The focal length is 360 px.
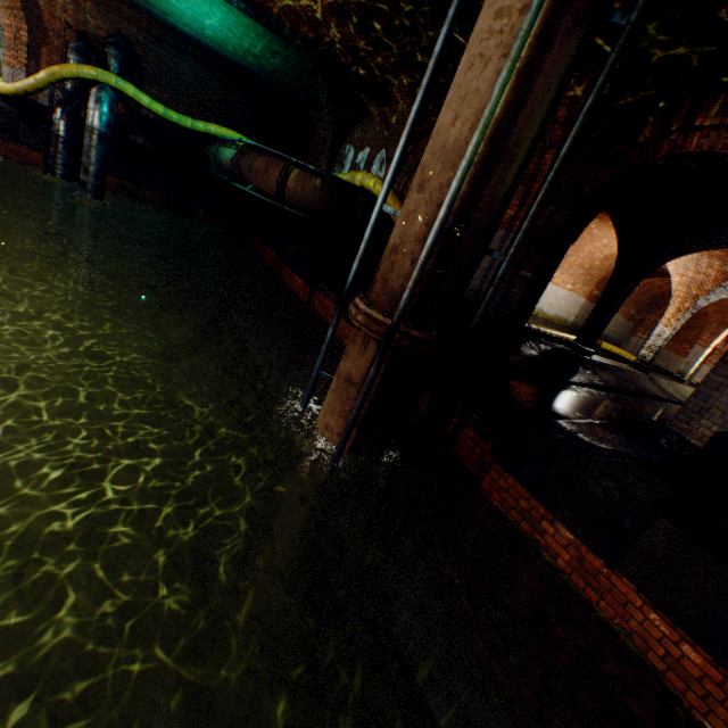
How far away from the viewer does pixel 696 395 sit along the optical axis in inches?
196

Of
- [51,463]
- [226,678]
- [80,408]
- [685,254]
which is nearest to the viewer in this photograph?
[226,678]

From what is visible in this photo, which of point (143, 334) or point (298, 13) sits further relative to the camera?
point (143, 334)

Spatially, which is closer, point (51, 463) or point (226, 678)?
point (226, 678)

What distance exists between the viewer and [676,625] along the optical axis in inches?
123

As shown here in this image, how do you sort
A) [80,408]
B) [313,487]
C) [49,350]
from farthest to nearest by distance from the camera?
[49,350] > [80,408] > [313,487]

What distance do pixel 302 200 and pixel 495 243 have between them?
15.5 feet

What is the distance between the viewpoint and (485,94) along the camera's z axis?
3.17 m

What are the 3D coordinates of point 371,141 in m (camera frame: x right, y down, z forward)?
(0.25, -7.65, 12.52)

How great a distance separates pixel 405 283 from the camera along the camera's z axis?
3.74 metres

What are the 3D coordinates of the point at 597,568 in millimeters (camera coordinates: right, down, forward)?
(2381, 2079, 3707)

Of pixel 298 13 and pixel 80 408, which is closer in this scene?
pixel 298 13

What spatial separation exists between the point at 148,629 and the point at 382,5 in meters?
11.1

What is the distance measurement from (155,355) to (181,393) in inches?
100

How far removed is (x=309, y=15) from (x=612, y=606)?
1092 cm

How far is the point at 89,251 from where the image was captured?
12078mm

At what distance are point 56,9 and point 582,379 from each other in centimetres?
2079

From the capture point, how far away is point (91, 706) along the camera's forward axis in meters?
4.67

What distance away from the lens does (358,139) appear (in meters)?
13.2

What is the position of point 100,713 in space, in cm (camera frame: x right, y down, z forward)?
(-336, 447, 465)

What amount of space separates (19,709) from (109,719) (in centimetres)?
103

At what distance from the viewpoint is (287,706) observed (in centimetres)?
514

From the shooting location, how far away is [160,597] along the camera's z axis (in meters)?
6.00
